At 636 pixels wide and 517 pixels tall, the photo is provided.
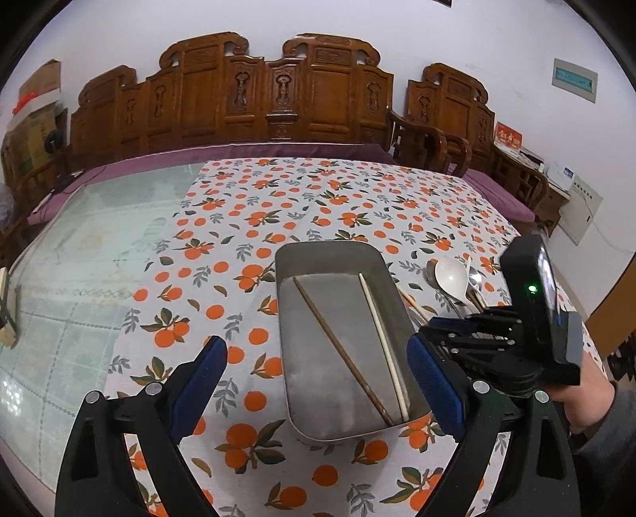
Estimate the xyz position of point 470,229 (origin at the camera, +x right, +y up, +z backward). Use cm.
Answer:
(33.9, 9.2, -46.3)

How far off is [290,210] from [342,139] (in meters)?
0.966

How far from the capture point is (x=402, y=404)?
0.205 metres

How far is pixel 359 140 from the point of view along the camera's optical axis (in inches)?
46.39

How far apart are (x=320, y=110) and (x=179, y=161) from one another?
74.8 centimetres

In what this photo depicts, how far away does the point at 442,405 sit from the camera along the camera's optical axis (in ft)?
0.229

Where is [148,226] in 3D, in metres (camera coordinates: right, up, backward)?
(-0.318, 0.083, -0.376)

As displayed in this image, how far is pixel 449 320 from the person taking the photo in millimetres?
240

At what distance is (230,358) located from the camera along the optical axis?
226 mm

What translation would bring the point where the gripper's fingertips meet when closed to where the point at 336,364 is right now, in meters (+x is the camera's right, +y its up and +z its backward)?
(0.019, -0.059, -0.102)

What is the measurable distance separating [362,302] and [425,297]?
95mm

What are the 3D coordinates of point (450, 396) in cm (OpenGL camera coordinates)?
(4.5, -4.2, -6.6)

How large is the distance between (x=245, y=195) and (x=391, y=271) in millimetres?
319

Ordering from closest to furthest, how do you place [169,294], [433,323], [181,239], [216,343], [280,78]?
1. [216,343]
2. [433,323]
3. [169,294]
4. [181,239]
5. [280,78]

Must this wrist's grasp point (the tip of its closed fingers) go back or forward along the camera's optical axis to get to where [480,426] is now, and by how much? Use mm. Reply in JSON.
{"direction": "back", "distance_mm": 83}

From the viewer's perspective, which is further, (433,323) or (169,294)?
(169,294)

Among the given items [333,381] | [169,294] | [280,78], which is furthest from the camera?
[280,78]

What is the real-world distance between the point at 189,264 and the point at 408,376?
0.312 metres

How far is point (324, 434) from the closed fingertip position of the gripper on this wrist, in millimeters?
121

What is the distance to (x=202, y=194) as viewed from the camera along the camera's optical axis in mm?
458

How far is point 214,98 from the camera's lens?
3.165 ft

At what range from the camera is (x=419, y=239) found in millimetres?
405

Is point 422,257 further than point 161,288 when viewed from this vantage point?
Yes

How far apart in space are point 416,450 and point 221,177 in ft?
2.009

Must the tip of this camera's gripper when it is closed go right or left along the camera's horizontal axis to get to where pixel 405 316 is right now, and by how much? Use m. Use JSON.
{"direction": "right", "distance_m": 0.087}

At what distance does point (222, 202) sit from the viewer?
438 millimetres

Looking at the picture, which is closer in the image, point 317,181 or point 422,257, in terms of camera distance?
point 422,257
